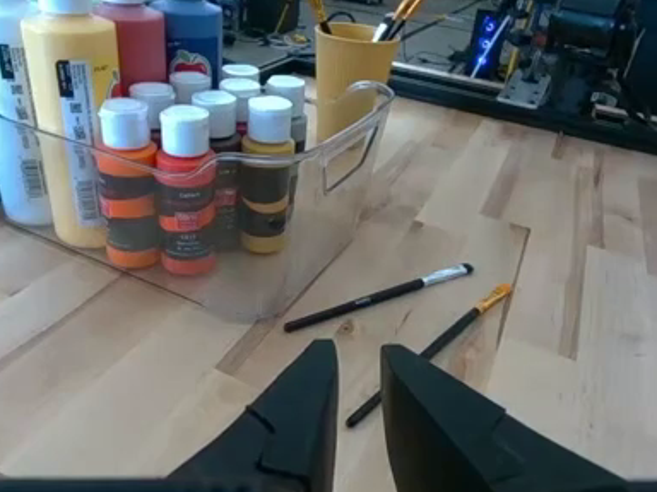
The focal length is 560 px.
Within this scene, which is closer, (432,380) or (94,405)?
(432,380)

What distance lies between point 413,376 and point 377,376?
0.683 ft

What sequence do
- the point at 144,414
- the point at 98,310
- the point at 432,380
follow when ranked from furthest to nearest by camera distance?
the point at 98,310 → the point at 144,414 → the point at 432,380

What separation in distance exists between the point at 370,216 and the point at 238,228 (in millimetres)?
151

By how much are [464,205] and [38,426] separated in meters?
0.375

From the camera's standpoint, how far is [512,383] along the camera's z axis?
0.306 metres

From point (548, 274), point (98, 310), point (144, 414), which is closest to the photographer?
point (144, 414)

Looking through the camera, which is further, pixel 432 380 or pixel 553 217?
pixel 553 217

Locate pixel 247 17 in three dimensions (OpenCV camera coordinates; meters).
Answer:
(-0.540, -1.503, 3.685)

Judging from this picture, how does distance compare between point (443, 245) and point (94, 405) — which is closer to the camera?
point (94, 405)

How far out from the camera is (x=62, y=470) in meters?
0.223

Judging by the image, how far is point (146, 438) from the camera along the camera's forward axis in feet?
0.784

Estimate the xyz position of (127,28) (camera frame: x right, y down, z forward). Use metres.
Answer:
(-0.121, -0.131, 0.334)

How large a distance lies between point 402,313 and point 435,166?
0.835 feet

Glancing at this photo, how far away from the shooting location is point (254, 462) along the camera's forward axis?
2.38 inches

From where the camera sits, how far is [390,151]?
0.589 metres

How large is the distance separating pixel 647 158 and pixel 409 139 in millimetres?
277

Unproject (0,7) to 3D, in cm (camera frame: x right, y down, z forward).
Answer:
(-18.5, -13.4, 30.8)

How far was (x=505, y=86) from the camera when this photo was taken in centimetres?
75.4

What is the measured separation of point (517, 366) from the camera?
12.50 inches

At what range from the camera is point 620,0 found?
619 millimetres

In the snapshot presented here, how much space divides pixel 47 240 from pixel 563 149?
0.545 metres

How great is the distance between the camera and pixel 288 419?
0.071 metres
